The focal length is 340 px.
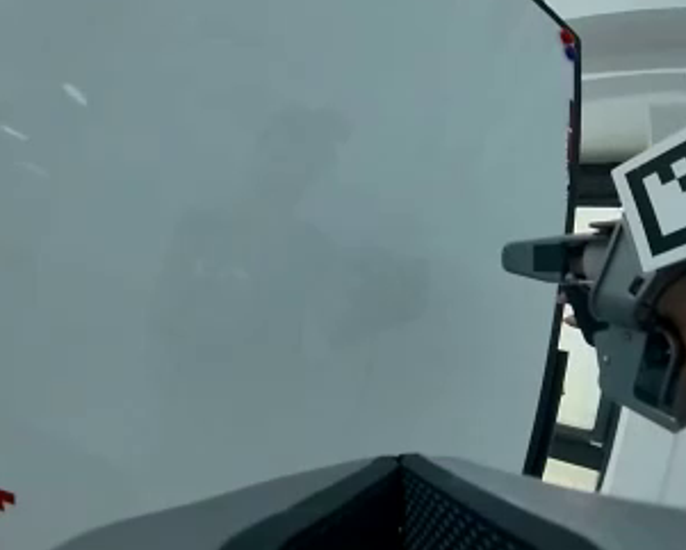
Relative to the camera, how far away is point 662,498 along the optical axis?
45.0 centimetres

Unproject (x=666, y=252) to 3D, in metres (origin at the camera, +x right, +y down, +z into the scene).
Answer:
(0.157, -0.011, 0.125)

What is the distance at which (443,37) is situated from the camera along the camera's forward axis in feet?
1.174

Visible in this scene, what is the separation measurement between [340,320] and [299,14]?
302mm

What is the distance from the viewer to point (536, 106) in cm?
41.9

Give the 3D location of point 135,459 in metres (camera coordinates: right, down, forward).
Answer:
(-0.171, 0.147, 0.242)

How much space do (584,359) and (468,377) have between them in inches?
30.44

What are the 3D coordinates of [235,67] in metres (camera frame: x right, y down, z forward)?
(-0.098, -0.182, 0.274)

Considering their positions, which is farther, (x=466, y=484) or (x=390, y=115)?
(x=390, y=115)

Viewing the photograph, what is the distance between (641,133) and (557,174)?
608mm

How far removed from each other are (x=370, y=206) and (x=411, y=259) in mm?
67

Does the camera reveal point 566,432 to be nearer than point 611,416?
No

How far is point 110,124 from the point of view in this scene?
0.785 feet

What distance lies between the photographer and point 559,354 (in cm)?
42.0

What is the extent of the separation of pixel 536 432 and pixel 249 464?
0.377 metres

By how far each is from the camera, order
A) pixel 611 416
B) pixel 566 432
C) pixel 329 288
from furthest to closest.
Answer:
1. pixel 566 432
2. pixel 611 416
3. pixel 329 288

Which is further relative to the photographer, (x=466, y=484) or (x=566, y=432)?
(x=566, y=432)

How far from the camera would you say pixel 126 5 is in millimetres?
237

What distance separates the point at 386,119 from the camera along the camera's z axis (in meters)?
0.328

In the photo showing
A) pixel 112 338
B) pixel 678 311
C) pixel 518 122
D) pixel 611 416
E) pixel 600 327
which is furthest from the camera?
pixel 611 416

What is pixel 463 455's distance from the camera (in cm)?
36.0

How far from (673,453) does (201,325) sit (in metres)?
0.857

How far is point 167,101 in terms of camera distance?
255 millimetres
